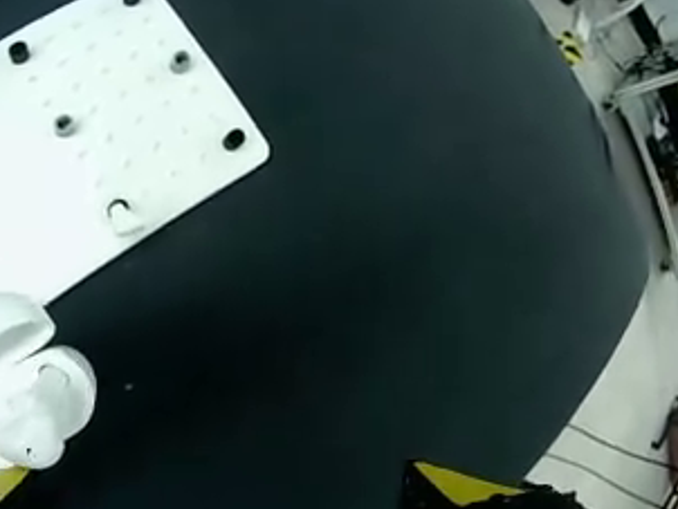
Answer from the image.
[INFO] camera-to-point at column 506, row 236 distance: 38.7 centimetres.
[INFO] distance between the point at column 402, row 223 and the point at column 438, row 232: 3.3 centimetres.
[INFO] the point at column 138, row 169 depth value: 25.0 centimetres.
